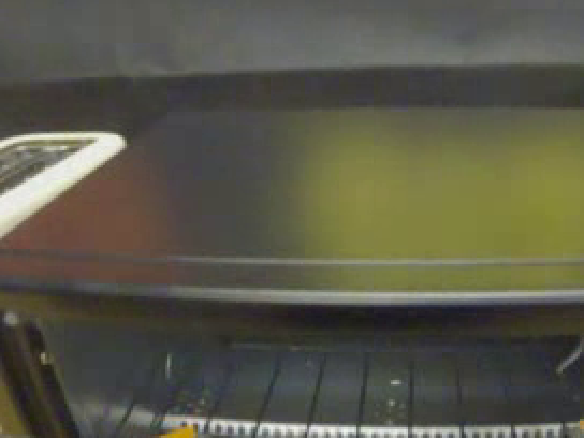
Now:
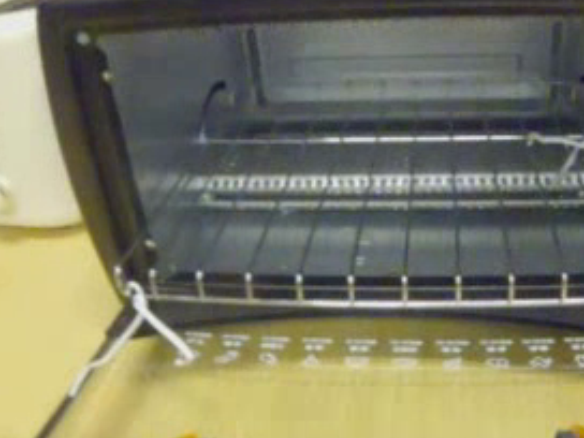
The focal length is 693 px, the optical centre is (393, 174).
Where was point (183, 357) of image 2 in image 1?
out of view
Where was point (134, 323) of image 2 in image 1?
out of view
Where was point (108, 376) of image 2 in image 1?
out of view
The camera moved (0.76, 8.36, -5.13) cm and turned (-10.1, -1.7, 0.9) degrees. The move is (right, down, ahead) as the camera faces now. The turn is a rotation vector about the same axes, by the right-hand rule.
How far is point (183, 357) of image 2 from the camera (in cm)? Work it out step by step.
Same point in image 1: out of view, so can't triangulate
Depth by eye ≈ 31.8 cm
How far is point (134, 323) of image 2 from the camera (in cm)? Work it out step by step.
Same point in image 1: out of view, so can't triangulate
Depth by eye ≈ 31.9 cm
